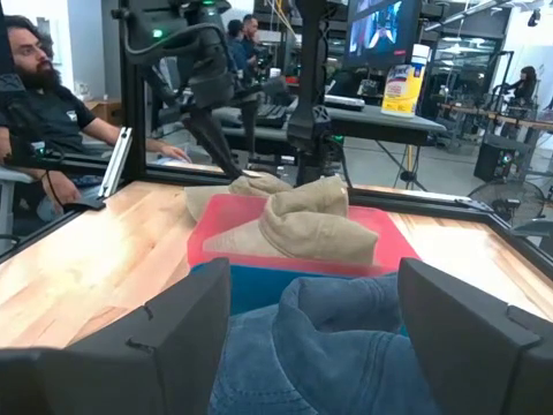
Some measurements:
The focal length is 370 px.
(1) What's the depth of the spot at (x=423, y=47) in this frame? Tell me briefly.
Solution: 44.0 in from the camera.
(2) Depth estimate for the spot at (x=524, y=29), please. Tell me briefly.
Solution: Looks like 172.7 in.
(3) For the spot at (x=544, y=333) and the spot at (x=133, y=198), which is farther from the camera? Tell me briefly.
Solution: the spot at (x=133, y=198)
(4) What's the distance to the spot at (x=551, y=68) from the camera position? Answer in a sentence.
Solution: It's roughly 165.6 in from the lens.
(5) what's the real distance the spot at (x=524, y=29) to the spot at (x=423, y=47)
Tell me briefly.
Solution: Straight line: 175.6 in.
(6) How far does the spot at (x=99, y=272) sit from the spot at (x=551, y=68)? Tell me briefly.
Solution: About 210.0 in.
